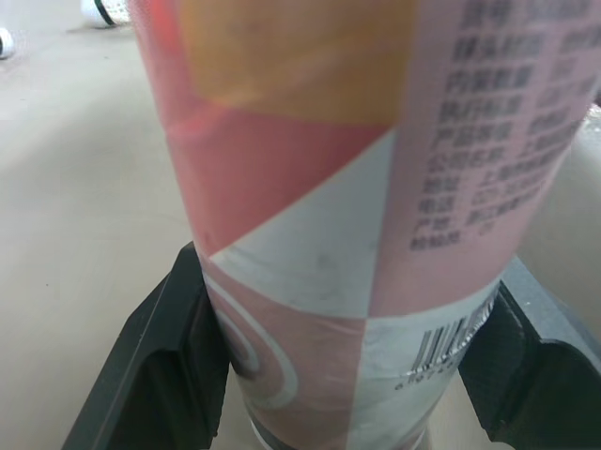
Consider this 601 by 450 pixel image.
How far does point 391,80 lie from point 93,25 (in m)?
0.41

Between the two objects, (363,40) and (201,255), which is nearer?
(363,40)

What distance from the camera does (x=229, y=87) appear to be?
1.67 inches

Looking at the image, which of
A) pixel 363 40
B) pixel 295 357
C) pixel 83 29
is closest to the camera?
pixel 363 40

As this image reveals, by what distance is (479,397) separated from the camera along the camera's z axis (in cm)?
6.8

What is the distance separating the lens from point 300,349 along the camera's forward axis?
0.06m

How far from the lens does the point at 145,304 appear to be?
64mm

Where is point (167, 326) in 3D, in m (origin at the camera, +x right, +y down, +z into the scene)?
(-0.022, 0.017, 0.060)

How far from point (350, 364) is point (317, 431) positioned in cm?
2.0

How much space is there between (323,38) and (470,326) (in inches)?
1.95

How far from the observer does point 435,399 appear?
0.07m

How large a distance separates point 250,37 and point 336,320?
0.121 feet

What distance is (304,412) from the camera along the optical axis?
6.3 cm

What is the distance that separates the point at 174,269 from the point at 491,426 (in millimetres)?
65

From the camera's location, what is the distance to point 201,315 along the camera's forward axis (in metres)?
0.06

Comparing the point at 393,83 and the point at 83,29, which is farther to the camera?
the point at 83,29

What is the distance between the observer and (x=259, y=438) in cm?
7.7

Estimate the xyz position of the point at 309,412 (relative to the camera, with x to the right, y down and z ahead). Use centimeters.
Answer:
(0.1, 3.2, 6.2)

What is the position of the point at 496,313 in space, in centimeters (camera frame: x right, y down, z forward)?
(3.4, 1.6, 6.4)

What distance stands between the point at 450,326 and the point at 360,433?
2.6cm

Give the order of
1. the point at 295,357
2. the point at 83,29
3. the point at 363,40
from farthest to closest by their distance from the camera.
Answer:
the point at 83,29, the point at 295,357, the point at 363,40

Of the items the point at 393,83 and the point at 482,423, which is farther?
the point at 482,423

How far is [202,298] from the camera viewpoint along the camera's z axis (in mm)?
64
